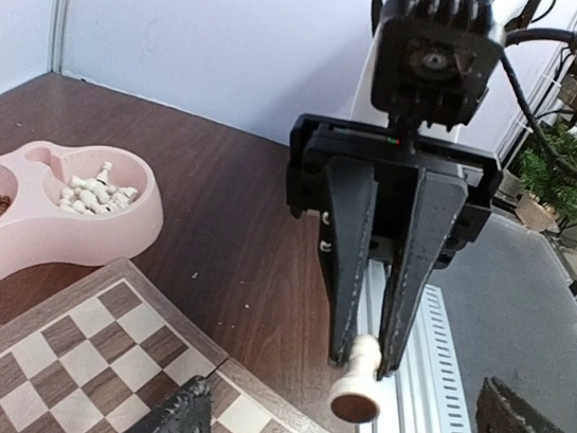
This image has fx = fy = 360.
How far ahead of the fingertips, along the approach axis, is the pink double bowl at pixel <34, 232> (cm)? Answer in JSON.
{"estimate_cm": 15.5}
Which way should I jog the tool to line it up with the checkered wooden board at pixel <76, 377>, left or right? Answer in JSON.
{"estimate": "left"}
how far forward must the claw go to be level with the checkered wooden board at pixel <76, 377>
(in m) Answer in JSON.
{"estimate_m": 0.062}
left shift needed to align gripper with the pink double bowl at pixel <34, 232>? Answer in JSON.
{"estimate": true}
